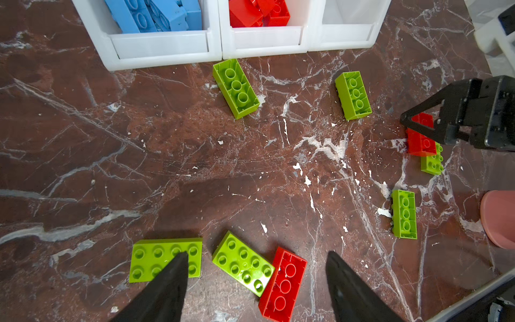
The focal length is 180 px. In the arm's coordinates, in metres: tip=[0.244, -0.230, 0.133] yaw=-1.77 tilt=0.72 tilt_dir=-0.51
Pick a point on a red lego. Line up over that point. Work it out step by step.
Red lego: pixel (278, 300)
Spot straight below the gripper: (228, 231)
Offset right in the image: about 0.054 m
Offset up in the image: about -0.068 m
Image right, in the arm's axes = (cos(yaw), sin(yaw)) = (cos(-1.77), sin(-1.77)) = (-0.198, -0.980)
Image up, in the arm's axes = (-sin(yaw), cos(yaw)) = (0.980, -0.198)
Move = offset right * image right + offset up * image up = 0.054 * (-0.198, -0.980) + (-0.068) * (0.980, -0.198) = (-0.077, -0.039) m
New position = tip + move = (0.244, -0.230) + (-0.077, -0.039) = (0.167, -0.269) m
Length of the move = sqrt((-0.077)^2 + (-0.039)^2) = 0.086 m
Lined up already (within 0.02 m)? 0.086 >= 0.02, so no
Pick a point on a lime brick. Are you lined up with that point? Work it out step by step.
Lime brick: pixel (238, 260)
Spot straight below the gripper: (228, 231)
Offset right in the image: about 0.011 m
Offset up in the image: about -0.026 m
Image right, in the arm's axes = (cos(yaw), sin(yaw)) = (cos(-1.77), sin(-1.77)) = (-0.198, -0.980)
Image up, in the arm's axes = (-sin(yaw), cos(yaw)) = (0.980, -0.198)
Move = offset right * image right + offset up * image up = 0.011 * (-0.198, -0.980) + (-0.026) * (0.980, -0.198) = (-0.028, -0.006) m
New position = tip + move = (0.244, -0.230) + (-0.028, -0.006) = (0.216, -0.236) m
Length of the move = sqrt((-0.028)^2 + (-0.006)^2) = 0.029 m
Lined up (within 0.02 m)? 0.029 >= 0.02, so no
